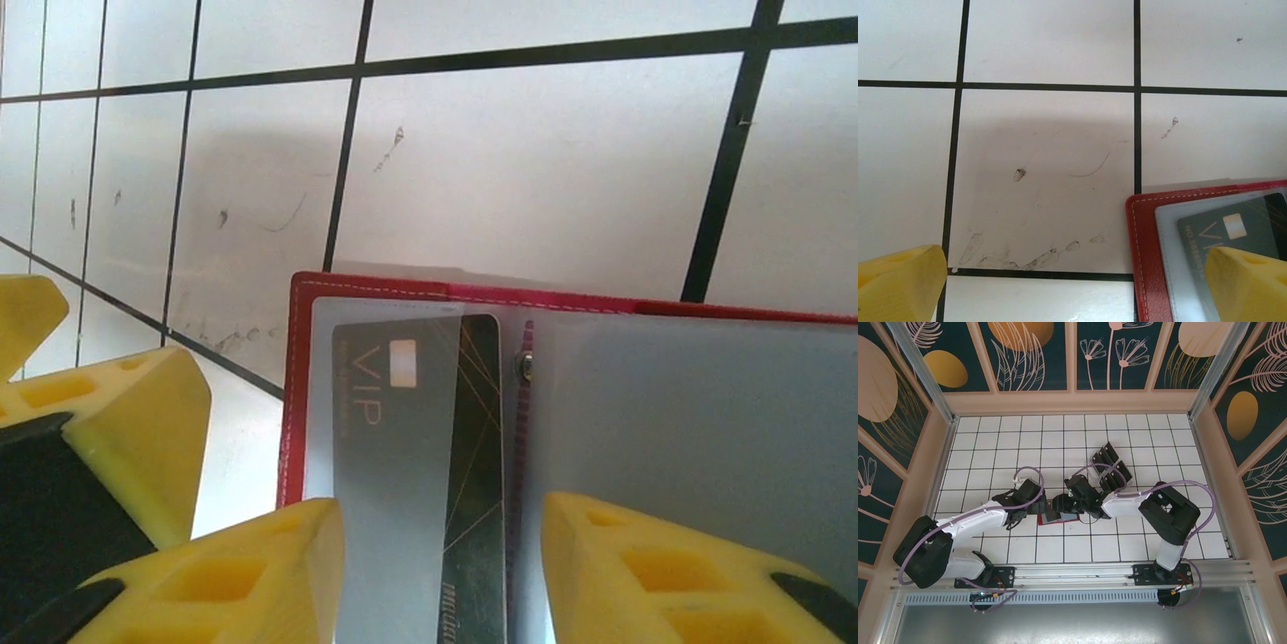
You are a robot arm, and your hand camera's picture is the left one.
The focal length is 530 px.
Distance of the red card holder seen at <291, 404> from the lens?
Approx. 6.2 inches
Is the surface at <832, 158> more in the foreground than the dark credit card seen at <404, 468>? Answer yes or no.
Yes
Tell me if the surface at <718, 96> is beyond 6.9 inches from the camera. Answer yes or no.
No
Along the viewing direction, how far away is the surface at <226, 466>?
Approx. 7.7 inches
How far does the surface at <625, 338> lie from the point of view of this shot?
Approx. 3.9 inches
